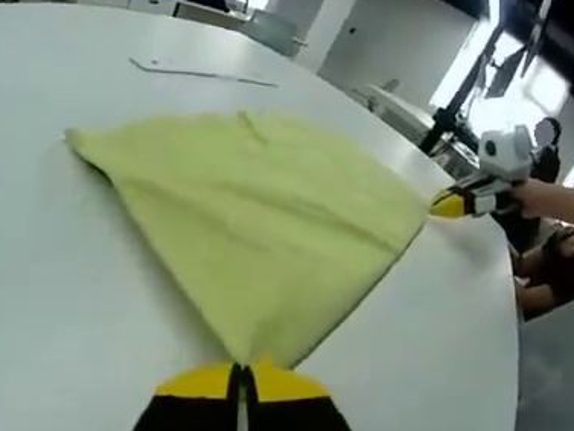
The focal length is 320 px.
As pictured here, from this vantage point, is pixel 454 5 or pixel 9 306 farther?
pixel 454 5

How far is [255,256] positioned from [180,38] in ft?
2.03

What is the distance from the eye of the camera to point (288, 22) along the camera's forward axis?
2.64 metres

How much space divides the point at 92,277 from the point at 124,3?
232.7 cm

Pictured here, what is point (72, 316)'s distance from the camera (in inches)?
4.14

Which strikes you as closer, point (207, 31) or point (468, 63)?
point (207, 31)

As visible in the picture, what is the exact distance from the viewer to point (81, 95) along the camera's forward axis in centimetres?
24.1

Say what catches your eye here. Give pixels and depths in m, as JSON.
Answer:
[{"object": "yellow garment", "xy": [253, 217], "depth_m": 0.201}]

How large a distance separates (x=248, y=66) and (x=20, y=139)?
54.5cm

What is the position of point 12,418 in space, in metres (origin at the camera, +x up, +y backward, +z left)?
(-0.070, -0.062, 0.090)

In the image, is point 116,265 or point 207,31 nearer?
point 116,265

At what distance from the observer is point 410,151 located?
0.74 meters

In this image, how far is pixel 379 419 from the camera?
140mm

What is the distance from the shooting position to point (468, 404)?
0.18 m

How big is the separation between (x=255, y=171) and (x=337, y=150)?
192mm

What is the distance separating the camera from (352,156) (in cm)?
42.1

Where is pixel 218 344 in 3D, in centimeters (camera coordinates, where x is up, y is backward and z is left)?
(-5.7, -13.1, 2.9)

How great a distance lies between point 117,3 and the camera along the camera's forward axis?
1.59 meters
